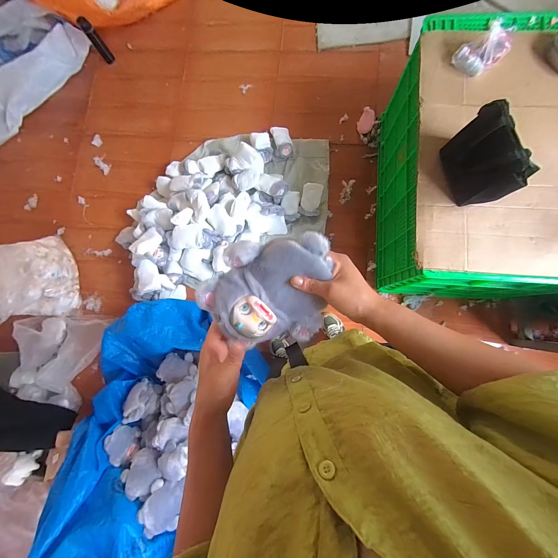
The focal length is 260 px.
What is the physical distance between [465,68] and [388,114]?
1.654ft

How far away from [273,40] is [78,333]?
2.08 meters

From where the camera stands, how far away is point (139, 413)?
1.27 m

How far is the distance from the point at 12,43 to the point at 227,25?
1.35 m

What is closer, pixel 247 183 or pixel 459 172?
pixel 459 172

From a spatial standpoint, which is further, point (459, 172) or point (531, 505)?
point (459, 172)

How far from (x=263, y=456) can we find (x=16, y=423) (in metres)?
1.91

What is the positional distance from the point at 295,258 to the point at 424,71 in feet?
3.45

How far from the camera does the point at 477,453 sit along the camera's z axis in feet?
0.63

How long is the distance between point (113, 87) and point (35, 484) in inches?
95.44

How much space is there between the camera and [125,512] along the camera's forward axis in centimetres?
101.4

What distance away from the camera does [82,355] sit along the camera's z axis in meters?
1.43

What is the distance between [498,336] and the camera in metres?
1.36

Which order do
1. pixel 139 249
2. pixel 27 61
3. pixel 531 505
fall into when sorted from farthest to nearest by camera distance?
pixel 27 61
pixel 139 249
pixel 531 505

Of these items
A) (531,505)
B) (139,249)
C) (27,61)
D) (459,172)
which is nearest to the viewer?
(531,505)

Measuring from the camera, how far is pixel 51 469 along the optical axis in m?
1.41

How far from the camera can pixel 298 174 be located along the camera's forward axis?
58.85 inches

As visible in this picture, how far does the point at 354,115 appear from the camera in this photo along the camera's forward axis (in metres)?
1.48

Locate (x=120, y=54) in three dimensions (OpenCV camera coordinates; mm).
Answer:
(-981, -1393, 1613)

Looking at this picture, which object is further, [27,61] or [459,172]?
[27,61]

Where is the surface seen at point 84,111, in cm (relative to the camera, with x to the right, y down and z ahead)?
(-121.8, -104.8, 162.4)

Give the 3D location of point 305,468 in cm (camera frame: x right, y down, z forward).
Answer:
(2.1, 15.2, 20.9)

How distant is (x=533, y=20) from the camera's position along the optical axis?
0.91 metres
